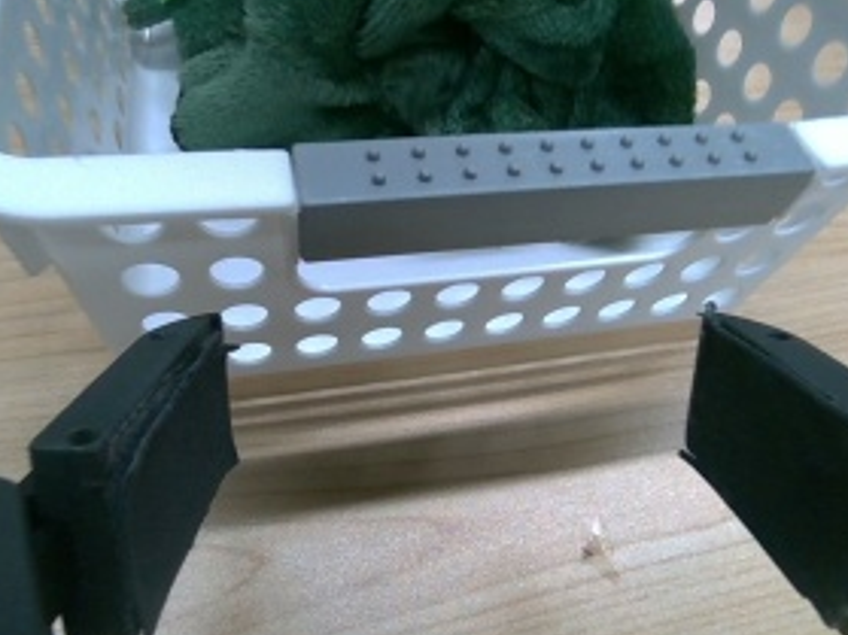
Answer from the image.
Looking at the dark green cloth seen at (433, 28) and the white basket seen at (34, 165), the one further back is the dark green cloth.
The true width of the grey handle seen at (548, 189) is 0.016 m.
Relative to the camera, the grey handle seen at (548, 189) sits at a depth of 0.093 m.
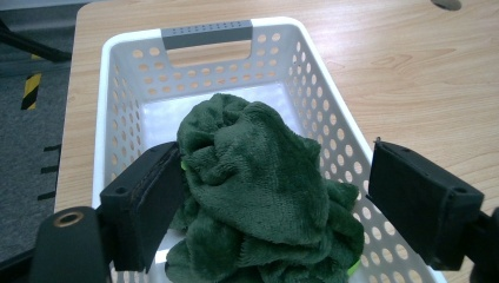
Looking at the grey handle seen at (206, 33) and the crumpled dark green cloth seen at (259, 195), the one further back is the grey handle.
